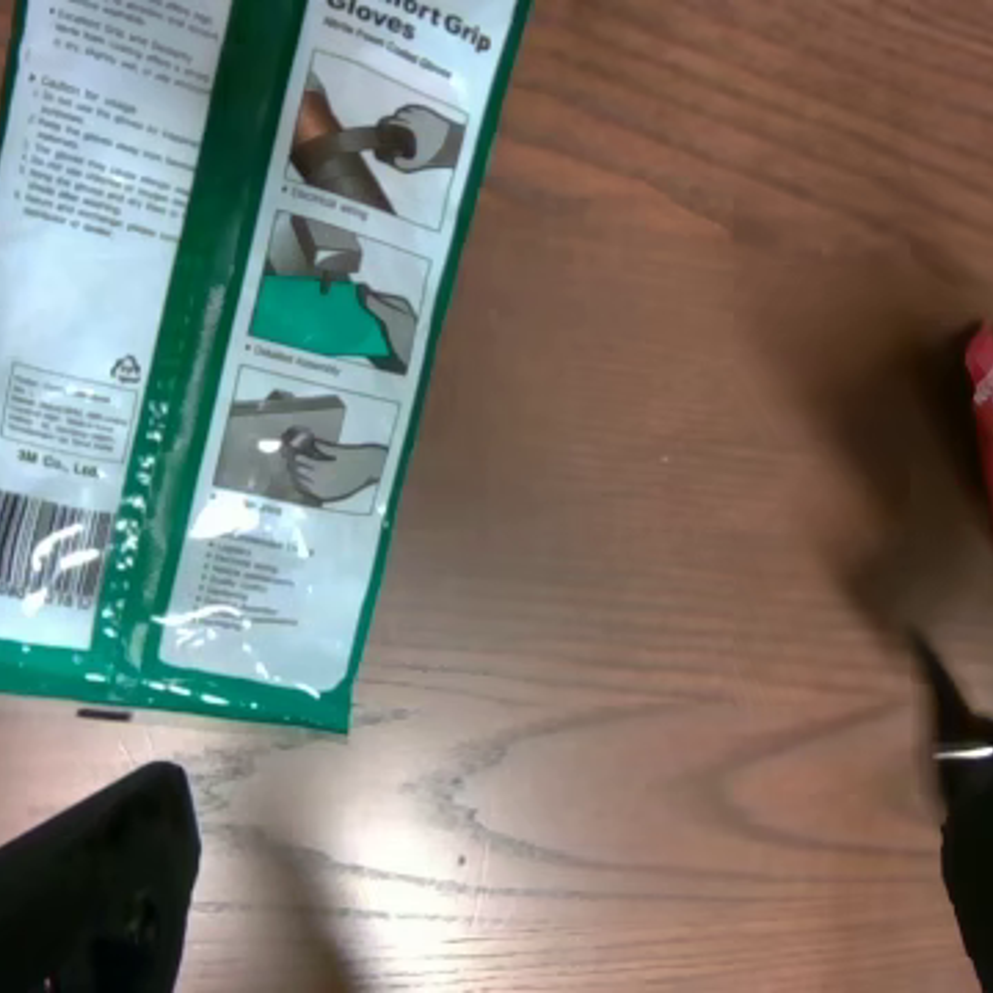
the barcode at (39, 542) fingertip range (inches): 9.1
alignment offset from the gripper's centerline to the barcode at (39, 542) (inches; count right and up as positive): (-6.2, -2.2)
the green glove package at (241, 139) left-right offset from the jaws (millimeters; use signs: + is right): -94
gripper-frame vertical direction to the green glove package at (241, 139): up
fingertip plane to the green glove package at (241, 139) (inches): 8.3
